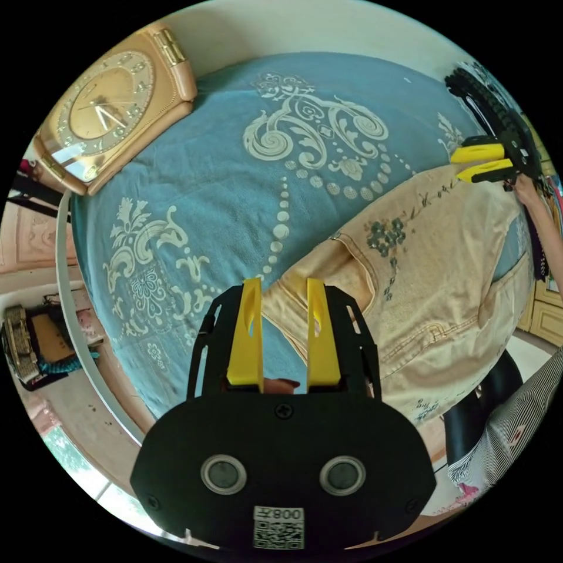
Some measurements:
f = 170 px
Query: camera to the surface at <183, 173> distance pls
A rough figure will do. Answer in a sentence.
Result: Relative to the camera, the surface at <183, 173> sits at a depth of 0.26 metres.
Query: What is the distance between the camera and the surface at <245, 266>? A rough figure will do. Answer in a sentence.
Result: In this image, the depth of the surface at <245, 266> is roughly 0.27 metres.
Query: What's the depth of the surface at <398, 328> in this frame? A rough figure will do. Answer in a sentence.
Result: The z-distance from the camera to the surface at <398, 328> is 0.25 metres.
Query: is the surface at <392, 216> nearer to camera compared to the surface at <246, 167>
Result: Yes
Query: Camera distance of the surface at <267, 305>? A rough figure will do. Answer in a sentence.
Result: Measured from the camera, the surface at <267, 305> is 0.24 metres away.
Query: distance from the surface at <245, 266> to the surface at <392, 216>? A rough figure will do. Answer in a sentence.
Result: The vector from the surface at <245, 266> to the surface at <392, 216> has a length of 0.26 metres.
Query: Can you tell how far the surface at <315, 206> is from the camera? A rough figure will do. Answer in a sentence.
Result: The distance from the camera to the surface at <315, 206> is 0.26 metres.
Query: Tell me the distance between the surface at <246, 167> and the surface at <183, 173>. A rough figure will do. Answer in a sentence.
Result: The vector from the surface at <246, 167> to the surface at <183, 173> has a length of 0.14 metres.
